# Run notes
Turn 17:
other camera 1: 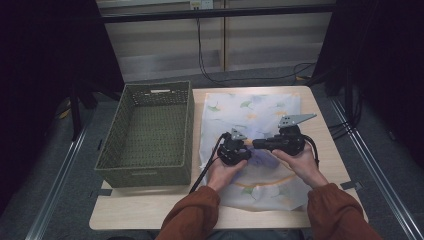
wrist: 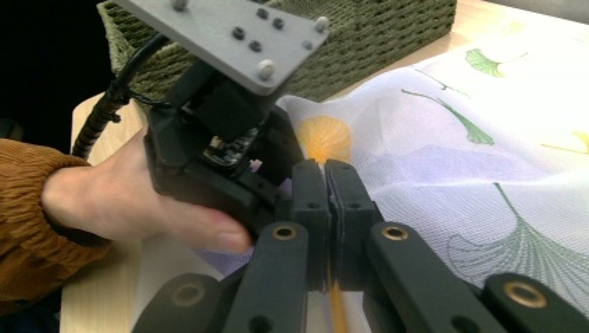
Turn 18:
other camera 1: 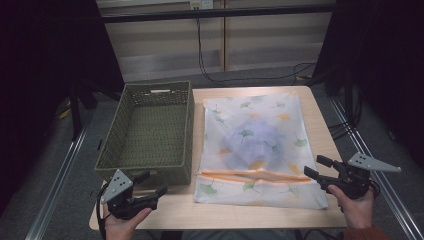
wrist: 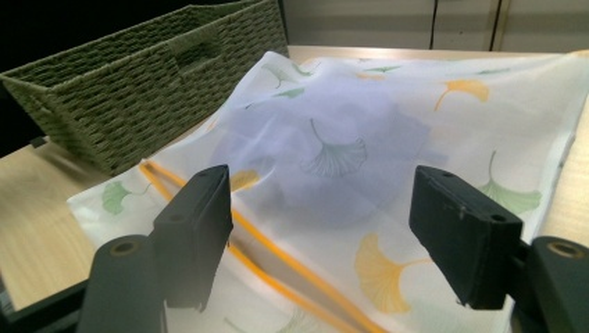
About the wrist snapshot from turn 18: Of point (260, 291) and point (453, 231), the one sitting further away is point (260, 291).
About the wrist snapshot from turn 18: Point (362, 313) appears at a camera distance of 18.1 centimeters.
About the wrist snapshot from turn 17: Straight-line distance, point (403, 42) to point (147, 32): 35.9 centimeters.
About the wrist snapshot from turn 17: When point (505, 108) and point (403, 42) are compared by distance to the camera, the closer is point (505, 108).
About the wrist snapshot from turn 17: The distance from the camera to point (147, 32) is 44.2 centimeters.
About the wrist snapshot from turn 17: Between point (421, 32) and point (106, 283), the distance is 42.1 centimeters.
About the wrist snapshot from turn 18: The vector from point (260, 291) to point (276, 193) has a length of 7.3 centimeters.
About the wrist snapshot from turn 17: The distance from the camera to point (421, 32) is 36.3 centimeters.
